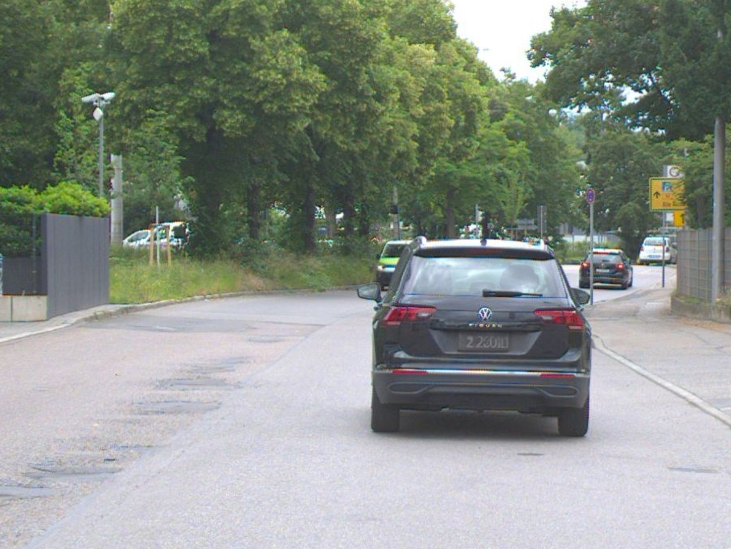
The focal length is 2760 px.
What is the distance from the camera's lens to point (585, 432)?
920 inches

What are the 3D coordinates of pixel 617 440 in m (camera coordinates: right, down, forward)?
(2.07, 1.36, 22.57)

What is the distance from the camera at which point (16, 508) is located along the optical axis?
16122 mm

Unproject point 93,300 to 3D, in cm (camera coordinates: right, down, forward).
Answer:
(-523, 50, 5324)

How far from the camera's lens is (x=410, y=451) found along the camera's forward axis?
2072cm

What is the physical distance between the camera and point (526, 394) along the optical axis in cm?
2156

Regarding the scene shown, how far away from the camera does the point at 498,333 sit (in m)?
21.5

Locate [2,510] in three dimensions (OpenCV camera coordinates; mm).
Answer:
(-2074, 1341, 15835)

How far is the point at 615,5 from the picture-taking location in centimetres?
6709

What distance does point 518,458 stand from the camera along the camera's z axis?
20156mm

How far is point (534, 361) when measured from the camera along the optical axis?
21.6 metres

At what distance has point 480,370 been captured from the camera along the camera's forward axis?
21.6 m

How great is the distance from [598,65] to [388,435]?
138ft

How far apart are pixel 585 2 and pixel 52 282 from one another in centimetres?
2055

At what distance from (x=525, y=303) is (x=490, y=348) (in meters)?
0.48
